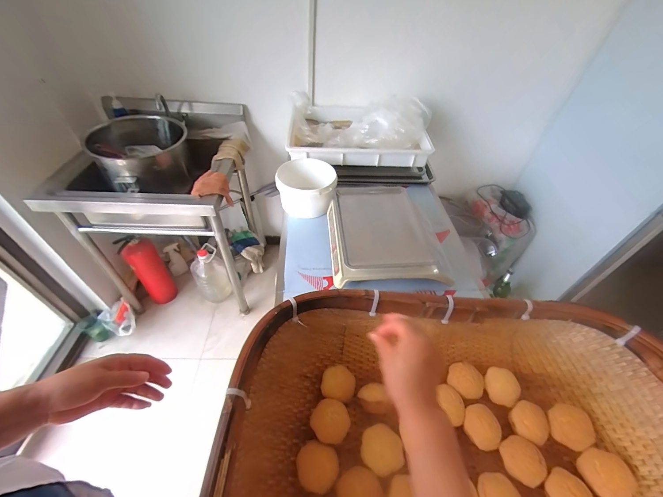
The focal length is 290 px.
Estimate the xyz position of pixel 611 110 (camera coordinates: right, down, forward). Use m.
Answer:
(1.190, -0.588, 1.222)

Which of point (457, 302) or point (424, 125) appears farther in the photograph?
point (424, 125)

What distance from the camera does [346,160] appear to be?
112.3cm

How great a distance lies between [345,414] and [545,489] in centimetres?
35.7

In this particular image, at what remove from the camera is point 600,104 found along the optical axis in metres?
1.221

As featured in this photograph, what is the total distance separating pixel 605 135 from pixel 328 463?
168.8 cm

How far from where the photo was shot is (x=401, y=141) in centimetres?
112.6

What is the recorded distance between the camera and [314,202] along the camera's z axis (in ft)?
3.142

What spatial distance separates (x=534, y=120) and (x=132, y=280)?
208.6 cm

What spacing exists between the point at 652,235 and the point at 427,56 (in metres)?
1.090

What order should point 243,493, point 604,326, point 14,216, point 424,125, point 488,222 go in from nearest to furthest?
point 243,493
point 604,326
point 14,216
point 424,125
point 488,222

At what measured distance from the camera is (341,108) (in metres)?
1.431

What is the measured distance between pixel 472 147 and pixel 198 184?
138.2 centimetres

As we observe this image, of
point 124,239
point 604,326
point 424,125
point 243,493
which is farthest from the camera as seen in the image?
point 124,239

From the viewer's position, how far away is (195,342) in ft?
4.600

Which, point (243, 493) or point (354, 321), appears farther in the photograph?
point (354, 321)

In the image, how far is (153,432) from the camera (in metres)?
1.214

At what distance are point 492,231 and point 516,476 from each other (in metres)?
1.166

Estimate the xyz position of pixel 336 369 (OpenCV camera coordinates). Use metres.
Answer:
(0.011, 0.244, 0.577)

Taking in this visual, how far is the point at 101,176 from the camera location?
37.97 inches

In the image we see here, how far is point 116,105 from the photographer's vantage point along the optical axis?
1.134m

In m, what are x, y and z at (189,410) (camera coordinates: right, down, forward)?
(-0.627, 0.718, 1.264)

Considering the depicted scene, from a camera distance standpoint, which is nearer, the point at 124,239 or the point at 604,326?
the point at 604,326
